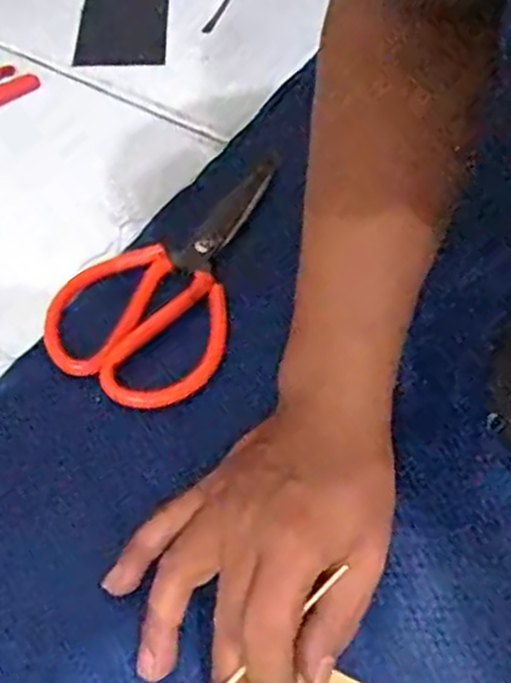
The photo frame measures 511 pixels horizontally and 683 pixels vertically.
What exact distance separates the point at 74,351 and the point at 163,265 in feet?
0.266

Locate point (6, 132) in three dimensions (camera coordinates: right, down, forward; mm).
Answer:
(-190, -161, 524)

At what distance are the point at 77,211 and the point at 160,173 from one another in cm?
6.7

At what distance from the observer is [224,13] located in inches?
24.40

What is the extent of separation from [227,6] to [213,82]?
0.099 meters

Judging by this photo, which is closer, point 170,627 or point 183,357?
point 170,627

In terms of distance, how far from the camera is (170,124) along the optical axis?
0.541 meters

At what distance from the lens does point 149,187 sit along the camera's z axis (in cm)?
49.8

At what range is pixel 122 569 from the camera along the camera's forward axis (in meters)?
0.337

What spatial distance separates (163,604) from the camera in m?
0.320

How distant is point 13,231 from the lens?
473 mm

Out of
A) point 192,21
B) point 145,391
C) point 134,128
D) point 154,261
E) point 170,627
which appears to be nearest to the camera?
point 170,627

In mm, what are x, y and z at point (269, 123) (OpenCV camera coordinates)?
(9, -162, 533)

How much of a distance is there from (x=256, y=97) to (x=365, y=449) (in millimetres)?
323

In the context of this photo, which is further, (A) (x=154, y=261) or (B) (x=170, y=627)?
(A) (x=154, y=261)

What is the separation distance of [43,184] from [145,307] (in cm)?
14.2

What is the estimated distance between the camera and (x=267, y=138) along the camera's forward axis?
0.523 meters

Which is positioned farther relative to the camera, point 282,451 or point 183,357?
point 183,357

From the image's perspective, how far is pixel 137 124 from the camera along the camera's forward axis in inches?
21.40

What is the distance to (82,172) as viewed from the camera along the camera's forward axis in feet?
1.670

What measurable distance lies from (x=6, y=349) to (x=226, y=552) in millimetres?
191

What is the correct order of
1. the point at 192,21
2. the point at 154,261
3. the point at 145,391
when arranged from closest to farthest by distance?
the point at 145,391 < the point at 154,261 < the point at 192,21

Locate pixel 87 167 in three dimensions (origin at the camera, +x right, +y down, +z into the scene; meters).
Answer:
(-0.124, -0.129, 0.512)
